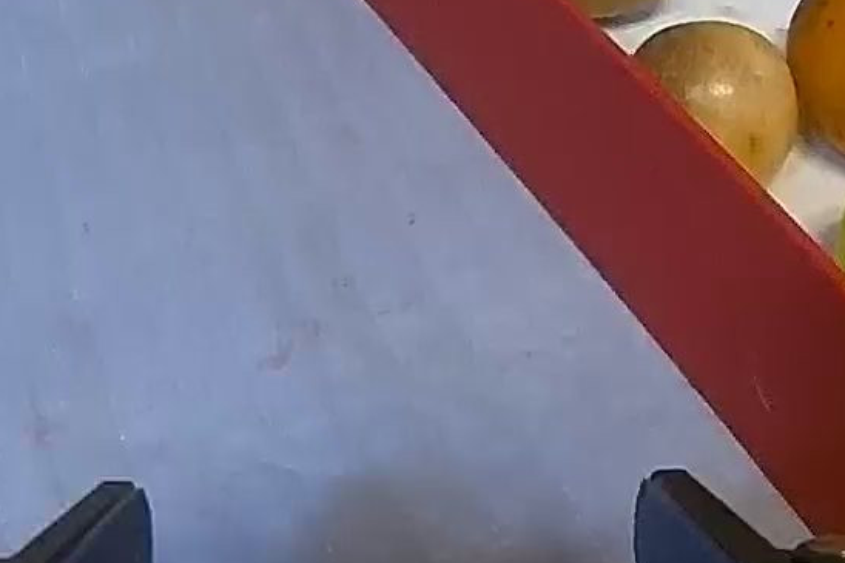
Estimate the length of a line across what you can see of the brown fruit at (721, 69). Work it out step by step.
Real size: about 3.8 cm
Endpoints: (677, 25), (793, 141)
Apparent size = sqrt((793 - 677)^2 + (141 - 25)^2) = 164 px
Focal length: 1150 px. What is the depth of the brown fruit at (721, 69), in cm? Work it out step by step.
Depth = focal length * real size / apparent size = 1150 * 3.8 / 164 = 26.6 cm
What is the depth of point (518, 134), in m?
0.272
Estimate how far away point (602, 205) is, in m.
0.247
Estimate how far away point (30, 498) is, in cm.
23.2
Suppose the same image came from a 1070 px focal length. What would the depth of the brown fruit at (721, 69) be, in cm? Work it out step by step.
Depth = focal length * real size / apparent size = 1070 * 3.8 / 164 = 24.8 cm
